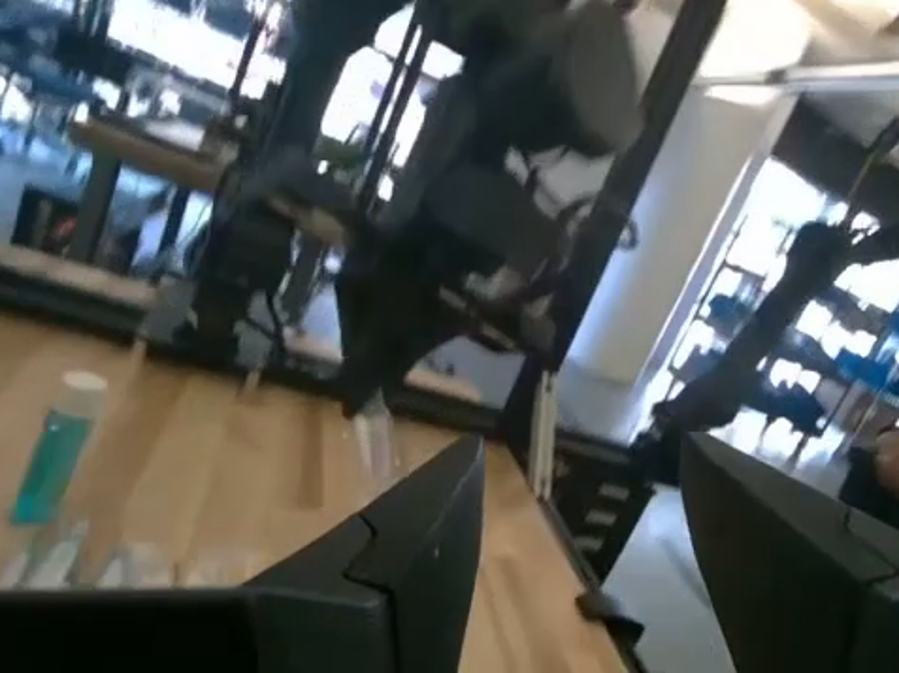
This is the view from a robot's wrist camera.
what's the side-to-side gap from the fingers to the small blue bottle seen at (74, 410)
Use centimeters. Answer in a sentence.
Relative to the jaws, the side-to-side position of the small blue bottle seen at (74, 410) is 27.5 centimeters left.

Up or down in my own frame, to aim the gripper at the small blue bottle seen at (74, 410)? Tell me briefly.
It's down.

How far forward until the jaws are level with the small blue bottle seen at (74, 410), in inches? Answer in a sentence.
For the fingertips to be even with the small blue bottle seen at (74, 410), the arm must advance 8.5 inches.

